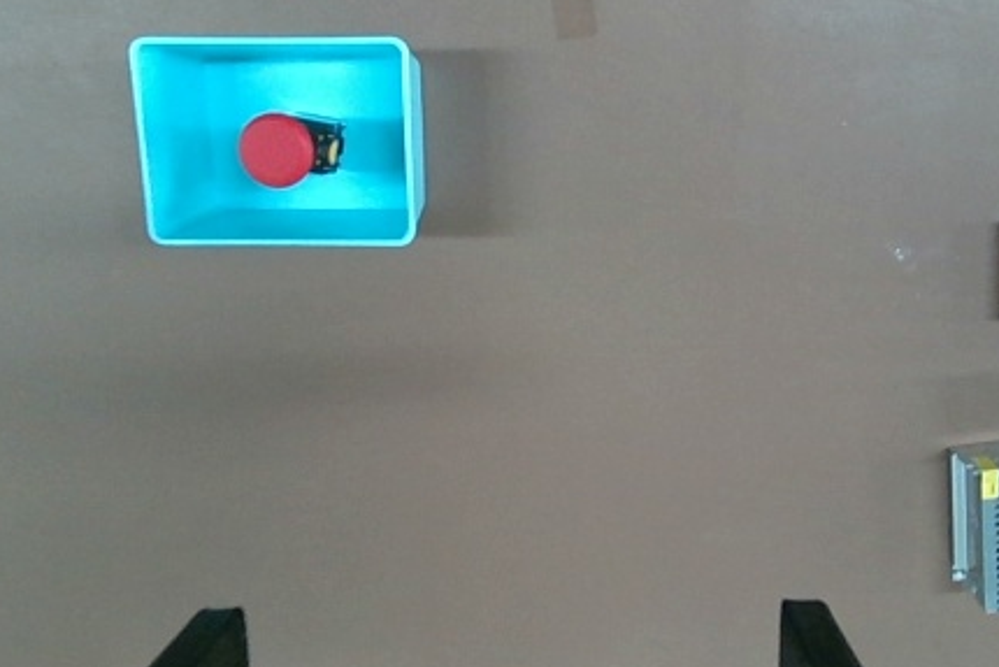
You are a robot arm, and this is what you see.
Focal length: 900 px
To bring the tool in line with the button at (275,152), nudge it left.
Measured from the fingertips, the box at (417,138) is 380mm away.
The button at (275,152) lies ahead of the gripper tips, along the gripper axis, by 314mm.
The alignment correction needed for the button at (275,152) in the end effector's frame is 147mm to the left and 104mm up.
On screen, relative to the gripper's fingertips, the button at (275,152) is higher.
